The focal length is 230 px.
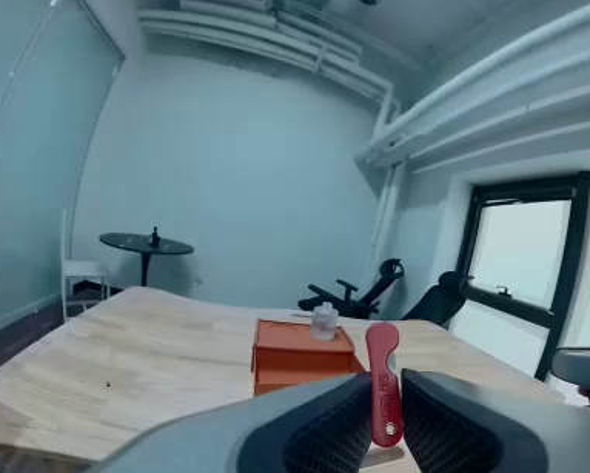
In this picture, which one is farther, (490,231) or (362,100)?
(362,100)

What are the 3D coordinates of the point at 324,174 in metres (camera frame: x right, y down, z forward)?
(0.288, -0.653, 2.449)

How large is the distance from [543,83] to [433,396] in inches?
53.88

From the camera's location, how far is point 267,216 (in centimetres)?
240.9

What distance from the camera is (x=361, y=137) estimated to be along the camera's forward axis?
248.0 cm

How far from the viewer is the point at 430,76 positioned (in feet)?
6.553

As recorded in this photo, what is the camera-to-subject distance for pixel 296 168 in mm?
2417

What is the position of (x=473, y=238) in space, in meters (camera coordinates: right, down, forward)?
(1.358, -0.012, 1.442)

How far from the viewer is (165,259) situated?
7.615ft

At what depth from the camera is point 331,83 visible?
2426 millimetres

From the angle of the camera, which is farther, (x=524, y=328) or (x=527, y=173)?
(x=527, y=173)

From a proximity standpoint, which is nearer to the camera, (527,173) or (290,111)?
(527,173)

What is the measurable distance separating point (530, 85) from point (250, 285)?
2650mm

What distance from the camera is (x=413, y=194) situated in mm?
2019

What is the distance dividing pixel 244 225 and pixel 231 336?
180.9cm

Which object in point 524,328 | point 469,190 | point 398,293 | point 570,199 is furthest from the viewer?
point 398,293

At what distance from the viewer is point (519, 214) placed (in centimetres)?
108.7

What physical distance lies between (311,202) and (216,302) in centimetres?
141.1

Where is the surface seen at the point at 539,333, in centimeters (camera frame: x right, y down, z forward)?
(132.3, 54.7, 75.1)

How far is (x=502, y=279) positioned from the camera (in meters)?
1.128

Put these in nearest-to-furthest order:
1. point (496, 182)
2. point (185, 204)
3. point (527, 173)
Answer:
point (527, 173) < point (496, 182) < point (185, 204)

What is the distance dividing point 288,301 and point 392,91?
241.0cm

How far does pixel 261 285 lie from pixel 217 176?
1148mm
